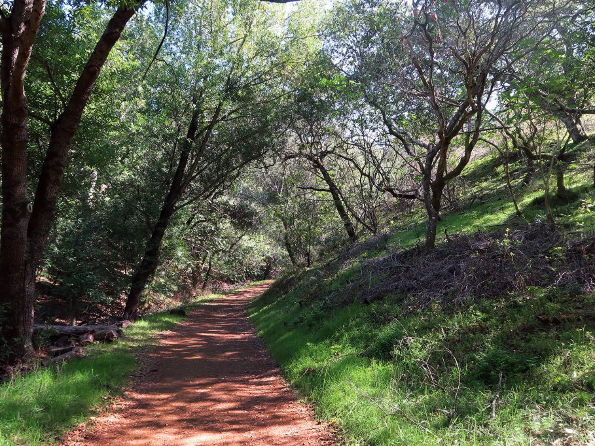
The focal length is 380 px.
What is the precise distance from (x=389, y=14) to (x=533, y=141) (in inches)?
178

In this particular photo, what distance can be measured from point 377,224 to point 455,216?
441 cm

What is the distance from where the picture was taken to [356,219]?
54.8ft

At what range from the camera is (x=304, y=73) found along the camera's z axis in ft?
50.1

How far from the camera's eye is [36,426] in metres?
4.30

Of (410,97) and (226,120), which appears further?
(226,120)

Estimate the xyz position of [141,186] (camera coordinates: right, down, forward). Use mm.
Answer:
(-6811, -1582, 16448)

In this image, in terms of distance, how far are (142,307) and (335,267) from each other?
11.5 meters

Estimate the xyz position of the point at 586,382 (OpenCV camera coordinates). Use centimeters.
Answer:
(285, 157, 378)

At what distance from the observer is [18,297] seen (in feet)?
21.2

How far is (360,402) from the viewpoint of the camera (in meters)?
4.88

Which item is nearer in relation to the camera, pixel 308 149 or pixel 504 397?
pixel 504 397

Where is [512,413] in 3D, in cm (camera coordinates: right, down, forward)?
(211, 187, 377)

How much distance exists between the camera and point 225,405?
5774 mm

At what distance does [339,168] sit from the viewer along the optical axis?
57.2 ft

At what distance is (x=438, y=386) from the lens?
461cm

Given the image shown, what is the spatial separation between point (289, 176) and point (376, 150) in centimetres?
469

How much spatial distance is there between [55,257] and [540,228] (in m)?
14.6

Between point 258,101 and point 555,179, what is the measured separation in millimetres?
11281

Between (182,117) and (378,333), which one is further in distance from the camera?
(182,117)

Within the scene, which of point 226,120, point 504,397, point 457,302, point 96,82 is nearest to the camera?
point 504,397

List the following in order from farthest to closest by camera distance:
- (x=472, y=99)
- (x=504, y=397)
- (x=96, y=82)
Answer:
(x=96, y=82) → (x=472, y=99) → (x=504, y=397)

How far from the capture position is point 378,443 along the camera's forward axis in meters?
4.04
